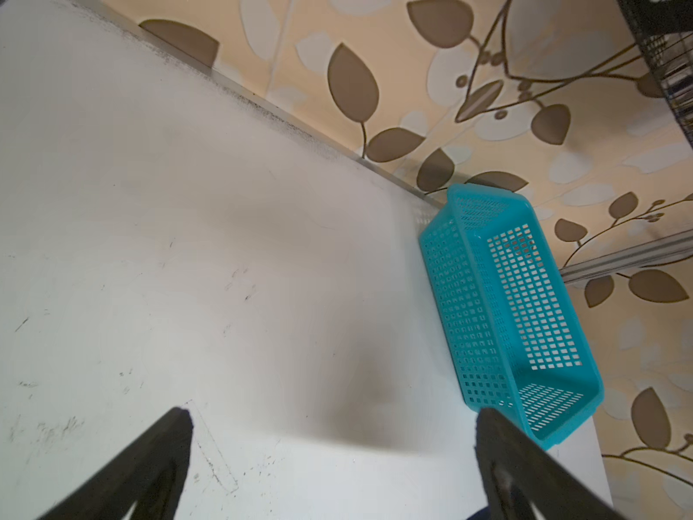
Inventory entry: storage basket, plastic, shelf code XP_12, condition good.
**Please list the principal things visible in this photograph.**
Basket, white surface, leaf-patterned wall, gripper fingers, dark wire rack

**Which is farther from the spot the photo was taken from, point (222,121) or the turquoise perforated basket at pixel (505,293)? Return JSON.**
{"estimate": "turquoise perforated basket at pixel (505,293)"}

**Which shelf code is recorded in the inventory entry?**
XP_12

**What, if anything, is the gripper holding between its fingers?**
The gripper is not holding anything between its fingers.

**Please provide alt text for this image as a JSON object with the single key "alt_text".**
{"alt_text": "A turquoise perforated basket on a scuffed white surface beside a wall with a leaf pattern, viewed between two dark gripper fingers."}

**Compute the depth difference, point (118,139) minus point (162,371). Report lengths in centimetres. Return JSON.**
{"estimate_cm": 4}

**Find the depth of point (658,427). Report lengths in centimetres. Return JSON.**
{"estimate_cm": 62}

